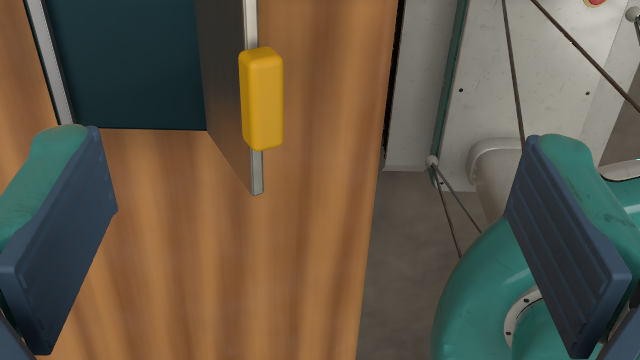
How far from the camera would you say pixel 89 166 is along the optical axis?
121 mm

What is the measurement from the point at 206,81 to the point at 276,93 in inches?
3.34

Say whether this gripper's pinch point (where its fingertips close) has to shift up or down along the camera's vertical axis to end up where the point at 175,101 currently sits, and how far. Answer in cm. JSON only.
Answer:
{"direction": "up", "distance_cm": 4.7}

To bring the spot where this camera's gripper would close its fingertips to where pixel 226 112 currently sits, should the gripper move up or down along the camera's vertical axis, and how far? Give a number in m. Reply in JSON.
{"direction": "up", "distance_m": 0.035}

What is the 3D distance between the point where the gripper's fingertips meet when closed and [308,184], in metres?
0.318

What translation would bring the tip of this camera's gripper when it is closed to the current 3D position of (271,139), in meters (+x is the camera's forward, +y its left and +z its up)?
(0.144, 0.023, 0.018)

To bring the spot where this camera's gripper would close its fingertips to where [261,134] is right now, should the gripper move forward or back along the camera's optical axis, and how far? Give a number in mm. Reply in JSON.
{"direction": "forward", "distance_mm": 140}

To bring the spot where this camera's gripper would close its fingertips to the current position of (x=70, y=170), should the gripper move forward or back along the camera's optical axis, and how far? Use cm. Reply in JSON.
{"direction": "back", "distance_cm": 2.3}

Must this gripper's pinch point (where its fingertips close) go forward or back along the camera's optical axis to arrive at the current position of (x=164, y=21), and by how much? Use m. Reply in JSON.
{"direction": "forward", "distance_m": 0.189}

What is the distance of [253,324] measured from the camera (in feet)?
1.830

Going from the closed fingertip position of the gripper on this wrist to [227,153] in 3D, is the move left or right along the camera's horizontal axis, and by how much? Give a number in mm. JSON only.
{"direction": "left", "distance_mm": 53}

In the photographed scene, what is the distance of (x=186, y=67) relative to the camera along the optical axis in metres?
0.343

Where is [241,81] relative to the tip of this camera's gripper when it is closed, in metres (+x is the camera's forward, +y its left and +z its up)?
(0.131, 0.036, 0.044)

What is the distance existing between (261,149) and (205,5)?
84 mm

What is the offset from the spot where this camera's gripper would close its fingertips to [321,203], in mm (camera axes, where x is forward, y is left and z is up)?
(330, -3, -22)

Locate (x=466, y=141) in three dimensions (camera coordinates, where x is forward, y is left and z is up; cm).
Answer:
(121.0, -31.2, 8.2)

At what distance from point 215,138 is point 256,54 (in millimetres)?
105

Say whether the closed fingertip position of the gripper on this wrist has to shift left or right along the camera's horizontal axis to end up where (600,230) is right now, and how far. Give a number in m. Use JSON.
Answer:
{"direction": "right", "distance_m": 0.053}

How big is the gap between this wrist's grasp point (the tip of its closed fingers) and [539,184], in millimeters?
51

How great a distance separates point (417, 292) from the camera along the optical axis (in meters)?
1.818
